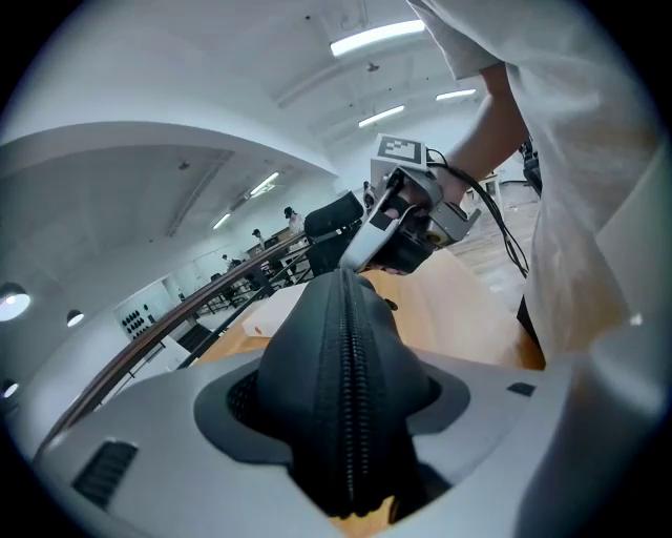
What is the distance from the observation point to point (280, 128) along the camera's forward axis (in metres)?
1.94

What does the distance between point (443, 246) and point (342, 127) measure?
4692 mm

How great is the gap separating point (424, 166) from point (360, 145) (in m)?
4.76

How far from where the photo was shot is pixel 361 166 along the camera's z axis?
3.84 metres

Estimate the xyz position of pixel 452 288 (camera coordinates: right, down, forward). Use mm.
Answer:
(280, 49, 327)

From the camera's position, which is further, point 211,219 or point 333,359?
point 211,219

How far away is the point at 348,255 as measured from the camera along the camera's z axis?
0.552 feet

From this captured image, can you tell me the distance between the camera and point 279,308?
49.9 cm

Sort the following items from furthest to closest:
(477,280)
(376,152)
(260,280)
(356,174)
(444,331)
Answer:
(356,174)
(260,280)
(477,280)
(444,331)
(376,152)

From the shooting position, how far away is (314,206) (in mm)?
4456

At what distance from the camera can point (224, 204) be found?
4.33m

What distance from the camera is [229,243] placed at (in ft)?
17.29

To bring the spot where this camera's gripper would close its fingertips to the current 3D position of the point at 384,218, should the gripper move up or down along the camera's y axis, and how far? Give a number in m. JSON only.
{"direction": "up", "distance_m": 0.105}

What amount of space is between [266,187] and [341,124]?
2.74m

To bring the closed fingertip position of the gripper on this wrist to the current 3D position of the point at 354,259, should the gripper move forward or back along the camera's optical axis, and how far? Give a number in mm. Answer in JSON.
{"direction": "forward", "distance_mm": 56}

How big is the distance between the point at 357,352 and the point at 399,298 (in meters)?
0.36

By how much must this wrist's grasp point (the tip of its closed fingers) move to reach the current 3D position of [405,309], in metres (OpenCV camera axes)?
(0.158, 0.044, 0.237)

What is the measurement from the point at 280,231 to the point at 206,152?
9.870ft

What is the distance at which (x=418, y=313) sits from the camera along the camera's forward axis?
31.5 cm

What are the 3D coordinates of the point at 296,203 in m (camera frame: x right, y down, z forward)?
(-1.137, -1.942, 4.498)

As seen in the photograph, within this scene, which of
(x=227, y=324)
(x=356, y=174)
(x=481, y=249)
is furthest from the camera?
(x=356, y=174)

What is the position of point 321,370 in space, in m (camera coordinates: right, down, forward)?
(-0.006, 0.046, 0.064)

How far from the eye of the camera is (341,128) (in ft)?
10.78

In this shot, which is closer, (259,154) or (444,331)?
(444,331)

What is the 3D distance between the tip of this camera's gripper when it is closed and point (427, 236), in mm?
156

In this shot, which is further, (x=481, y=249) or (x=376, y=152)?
(x=481, y=249)

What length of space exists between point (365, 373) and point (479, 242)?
8.404 feet
